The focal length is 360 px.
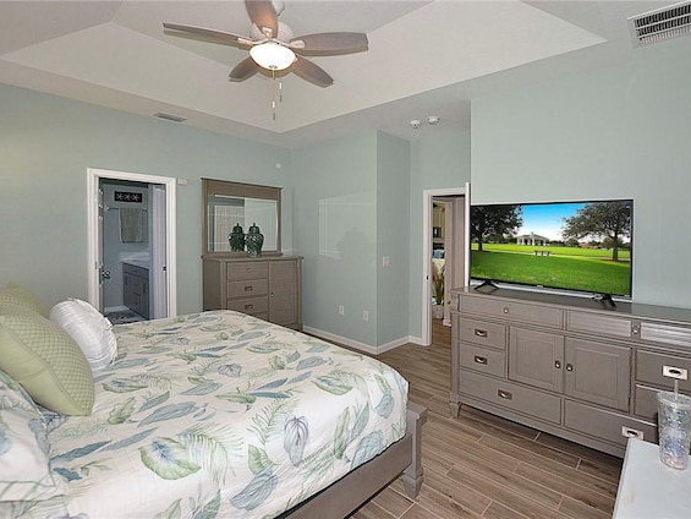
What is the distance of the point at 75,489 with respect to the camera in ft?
3.45

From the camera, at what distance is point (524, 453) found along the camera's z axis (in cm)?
240

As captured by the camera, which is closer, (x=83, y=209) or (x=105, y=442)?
(x=105, y=442)

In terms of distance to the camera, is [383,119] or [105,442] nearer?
[105,442]

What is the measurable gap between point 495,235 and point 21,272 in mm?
4135

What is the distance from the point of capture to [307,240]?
17.1 ft

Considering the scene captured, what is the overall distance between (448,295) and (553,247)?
3246mm

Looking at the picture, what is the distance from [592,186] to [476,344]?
4.80ft

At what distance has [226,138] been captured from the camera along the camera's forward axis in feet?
15.4

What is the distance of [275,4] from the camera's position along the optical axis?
236cm

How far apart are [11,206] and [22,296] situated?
176 cm

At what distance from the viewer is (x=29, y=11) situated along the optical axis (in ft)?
7.93

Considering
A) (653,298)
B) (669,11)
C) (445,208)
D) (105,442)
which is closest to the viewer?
(105,442)

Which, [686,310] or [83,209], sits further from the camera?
[83,209]

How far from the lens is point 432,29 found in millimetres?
2869

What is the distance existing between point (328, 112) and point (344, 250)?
5.49 feet

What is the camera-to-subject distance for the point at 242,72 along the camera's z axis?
2.82m

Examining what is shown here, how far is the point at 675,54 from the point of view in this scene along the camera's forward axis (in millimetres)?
2290

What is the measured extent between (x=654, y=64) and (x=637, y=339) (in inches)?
73.1

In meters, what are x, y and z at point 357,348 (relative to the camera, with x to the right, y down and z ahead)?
(0.16, 1.12, 4.60)

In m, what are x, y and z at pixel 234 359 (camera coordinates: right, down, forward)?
(-0.61, 0.55, 2.04)

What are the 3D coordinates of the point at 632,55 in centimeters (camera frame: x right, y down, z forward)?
(194, -137, 237)

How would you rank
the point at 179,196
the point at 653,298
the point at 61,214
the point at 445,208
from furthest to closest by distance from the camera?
1. the point at 445,208
2. the point at 179,196
3. the point at 61,214
4. the point at 653,298
